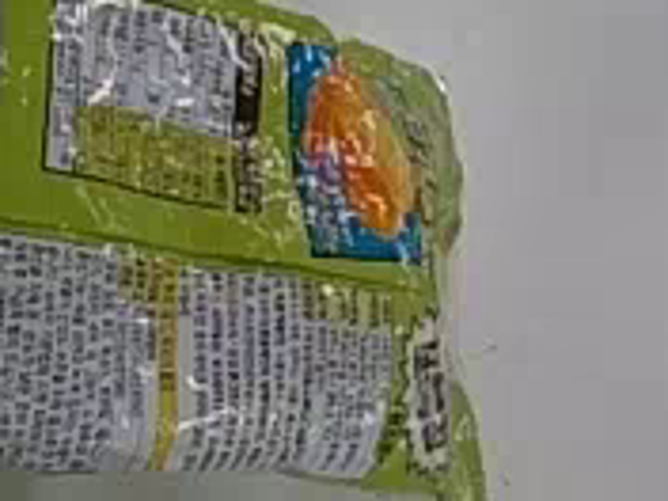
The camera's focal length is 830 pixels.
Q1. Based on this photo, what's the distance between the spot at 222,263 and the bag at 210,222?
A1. 1.2 cm

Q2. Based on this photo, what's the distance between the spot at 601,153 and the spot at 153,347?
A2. 28.9 cm

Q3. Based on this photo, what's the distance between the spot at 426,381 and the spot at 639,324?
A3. 16.8 cm

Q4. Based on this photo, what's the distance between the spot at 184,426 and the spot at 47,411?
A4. 3.6 cm

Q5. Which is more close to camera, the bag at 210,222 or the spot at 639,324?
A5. The bag at 210,222

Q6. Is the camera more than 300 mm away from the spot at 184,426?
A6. No

